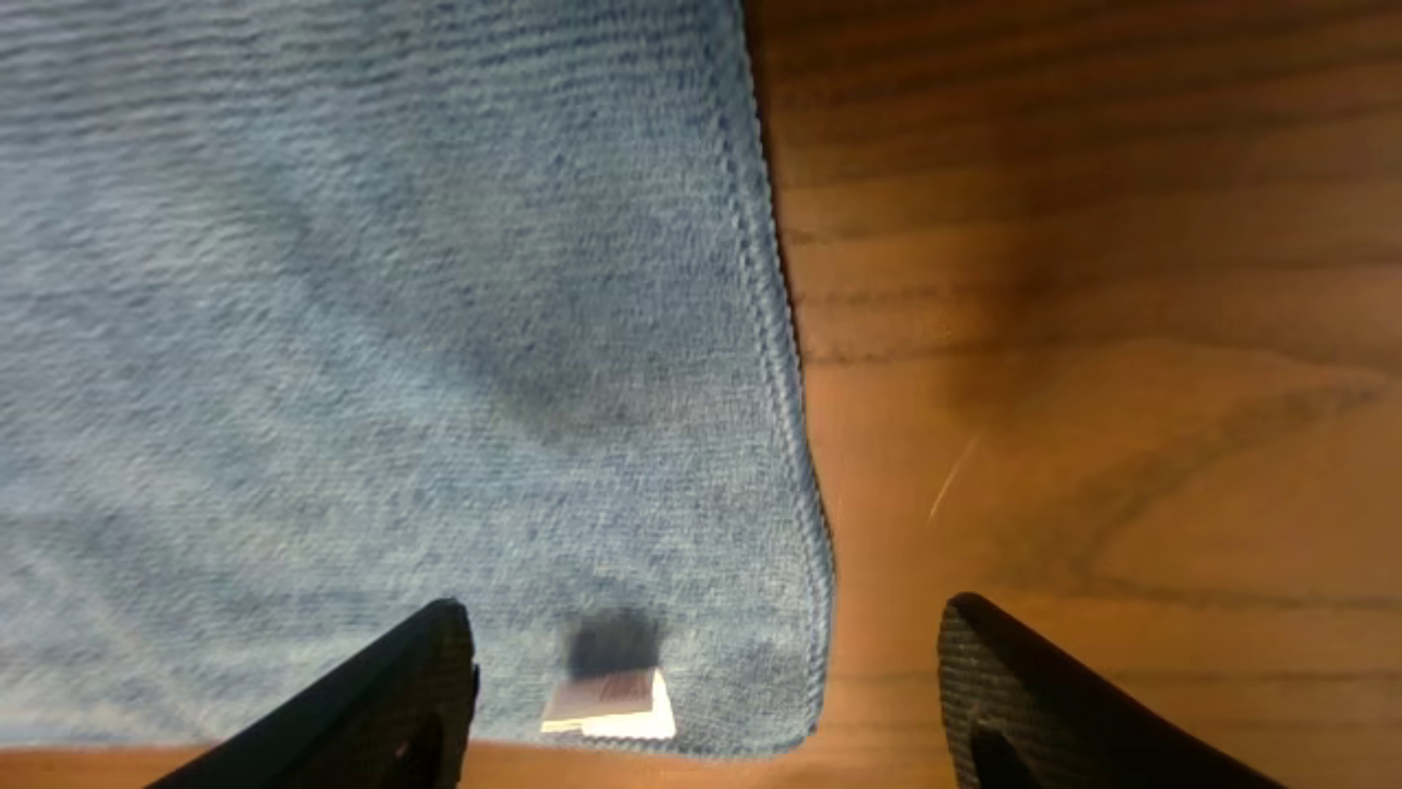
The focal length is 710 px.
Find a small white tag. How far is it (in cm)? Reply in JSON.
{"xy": [616, 704], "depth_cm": 14.6}
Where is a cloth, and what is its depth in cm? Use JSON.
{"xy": [401, 362], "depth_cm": 10.9}
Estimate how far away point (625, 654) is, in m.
0.15
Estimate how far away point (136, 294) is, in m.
0.11
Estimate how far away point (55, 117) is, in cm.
9.1
